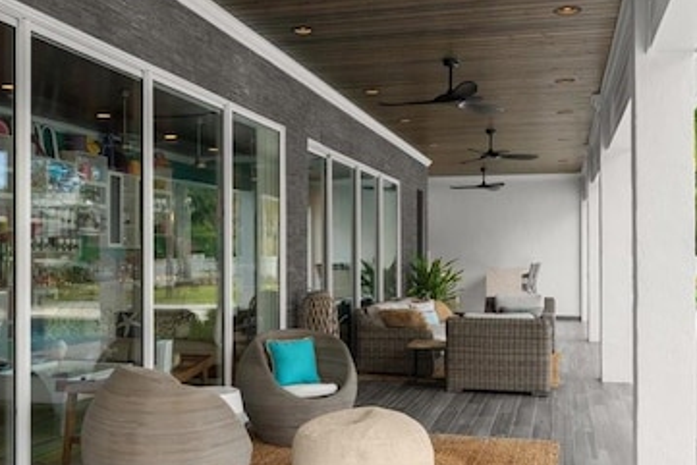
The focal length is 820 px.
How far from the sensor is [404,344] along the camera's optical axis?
28.5ft

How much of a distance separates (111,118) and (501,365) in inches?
184

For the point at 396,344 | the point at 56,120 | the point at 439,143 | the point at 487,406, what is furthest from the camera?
the point at 439,143

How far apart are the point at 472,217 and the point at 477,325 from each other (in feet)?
32.3

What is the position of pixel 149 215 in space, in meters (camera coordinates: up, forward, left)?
(0.10, 4.77, 1.17)

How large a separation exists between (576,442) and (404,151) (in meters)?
7.12

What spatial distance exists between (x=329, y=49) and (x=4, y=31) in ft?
11.1

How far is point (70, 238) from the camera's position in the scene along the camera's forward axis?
13.1 feet

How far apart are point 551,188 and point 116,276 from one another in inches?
541

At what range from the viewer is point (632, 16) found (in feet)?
15.7

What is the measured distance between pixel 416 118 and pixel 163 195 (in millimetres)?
5461

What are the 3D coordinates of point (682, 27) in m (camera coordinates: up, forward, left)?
(1.01, 4.13, -1.64)

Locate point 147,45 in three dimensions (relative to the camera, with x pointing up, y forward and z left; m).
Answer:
(1.07, 4.63, 1.14)

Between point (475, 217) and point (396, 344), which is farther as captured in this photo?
point (475, 217)

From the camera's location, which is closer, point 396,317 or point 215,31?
point 215,31

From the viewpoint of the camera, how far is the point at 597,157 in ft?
32.4

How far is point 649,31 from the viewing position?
444 centimetres

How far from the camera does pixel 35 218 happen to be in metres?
3.72

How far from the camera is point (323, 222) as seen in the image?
849 centimetres

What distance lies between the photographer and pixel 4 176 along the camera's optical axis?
3530 mm

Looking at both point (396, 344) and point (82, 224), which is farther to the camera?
point (396, 344)

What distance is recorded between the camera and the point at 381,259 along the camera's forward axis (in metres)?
10.9

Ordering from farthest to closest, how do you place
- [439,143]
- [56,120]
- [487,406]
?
1. [439,143]
2. [487,406]
3. [56,120]
